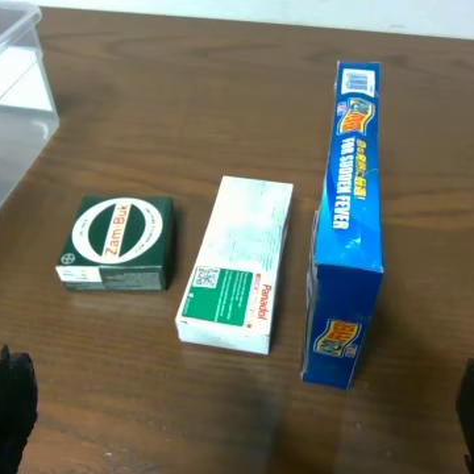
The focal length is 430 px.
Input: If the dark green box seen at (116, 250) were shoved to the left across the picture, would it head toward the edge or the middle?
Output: the edge
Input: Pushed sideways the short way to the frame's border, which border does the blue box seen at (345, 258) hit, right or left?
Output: right
